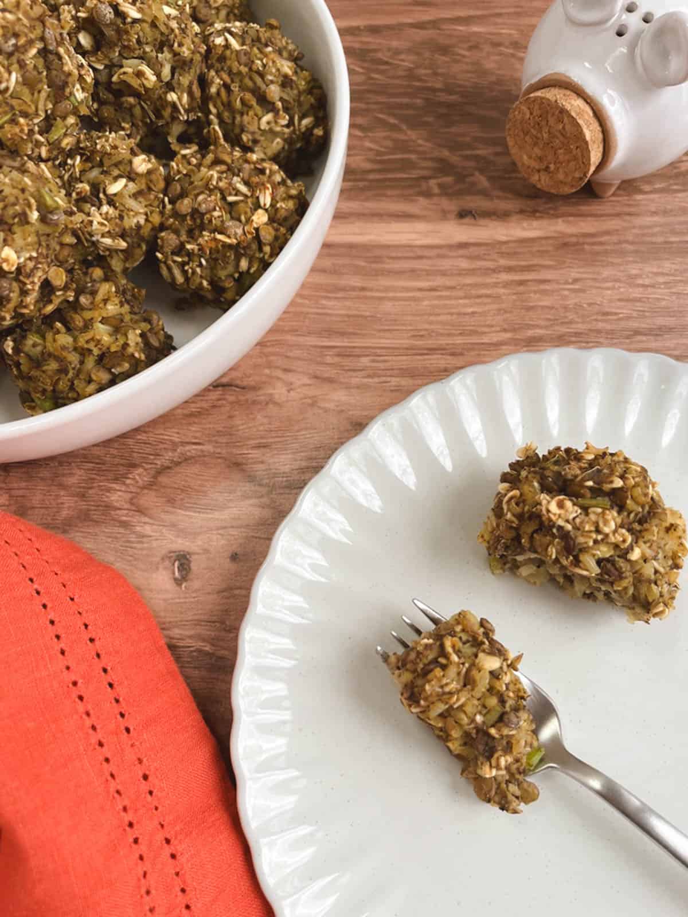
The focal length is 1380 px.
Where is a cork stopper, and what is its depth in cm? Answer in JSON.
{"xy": [555, 140], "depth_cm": 37.9}
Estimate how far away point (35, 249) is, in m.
0.324
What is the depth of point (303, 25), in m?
0.378
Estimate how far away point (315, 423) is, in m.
0.388
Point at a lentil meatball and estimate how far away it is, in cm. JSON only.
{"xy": [224, 222], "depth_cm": 34.8}
